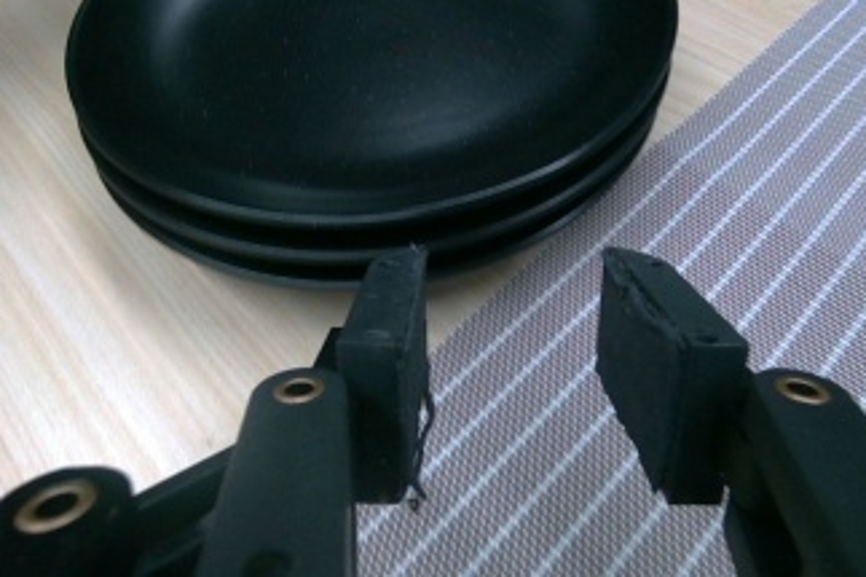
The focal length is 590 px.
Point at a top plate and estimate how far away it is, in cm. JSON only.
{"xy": [344, 79], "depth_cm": 22.0}
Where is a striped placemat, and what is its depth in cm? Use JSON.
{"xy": [829, 199], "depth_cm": 20.7}
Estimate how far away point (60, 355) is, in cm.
18.3
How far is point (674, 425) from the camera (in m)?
0.075
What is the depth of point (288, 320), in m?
0.187
